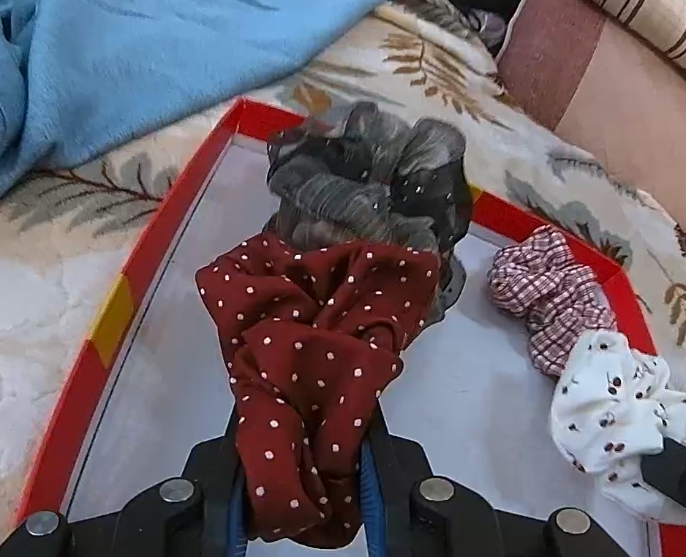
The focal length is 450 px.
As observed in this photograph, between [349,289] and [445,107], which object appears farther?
[445,107]

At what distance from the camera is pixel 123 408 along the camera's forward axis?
0.407 ft

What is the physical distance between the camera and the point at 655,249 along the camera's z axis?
381 millimetres

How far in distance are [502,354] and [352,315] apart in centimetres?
11.4

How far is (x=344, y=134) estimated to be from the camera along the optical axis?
17.4 centimetres

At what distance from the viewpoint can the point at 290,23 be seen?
345 millimetres

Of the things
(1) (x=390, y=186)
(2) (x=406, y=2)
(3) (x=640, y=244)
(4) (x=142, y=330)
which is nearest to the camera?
(4) (x=142, y=330)

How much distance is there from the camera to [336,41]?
379 millimetres

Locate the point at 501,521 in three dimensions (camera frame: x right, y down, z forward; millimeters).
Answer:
(29, 43, 69)

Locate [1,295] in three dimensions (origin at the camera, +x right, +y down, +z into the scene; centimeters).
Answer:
(-12.5, 0.6, 13.1)

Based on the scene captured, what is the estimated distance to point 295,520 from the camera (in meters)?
0.077

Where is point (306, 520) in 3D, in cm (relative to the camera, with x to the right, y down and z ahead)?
(-0.6, 4.7, 7.8)

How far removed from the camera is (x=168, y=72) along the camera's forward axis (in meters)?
0.234

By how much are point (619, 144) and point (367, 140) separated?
490 millimetres

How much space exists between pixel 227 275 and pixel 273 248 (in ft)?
0.049

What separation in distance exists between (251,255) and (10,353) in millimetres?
93

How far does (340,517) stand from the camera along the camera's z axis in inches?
3.62

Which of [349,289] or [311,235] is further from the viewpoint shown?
[311,235]

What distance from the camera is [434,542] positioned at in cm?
6.7

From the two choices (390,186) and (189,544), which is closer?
(189,544)

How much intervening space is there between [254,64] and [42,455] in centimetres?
27.2

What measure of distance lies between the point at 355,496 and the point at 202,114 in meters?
0.220

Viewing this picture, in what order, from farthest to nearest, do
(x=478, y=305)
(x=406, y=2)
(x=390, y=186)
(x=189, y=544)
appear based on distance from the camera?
(x=406, y=2)
(x=478, y=305)
(x=390, y=186)
(x=189, y=544)
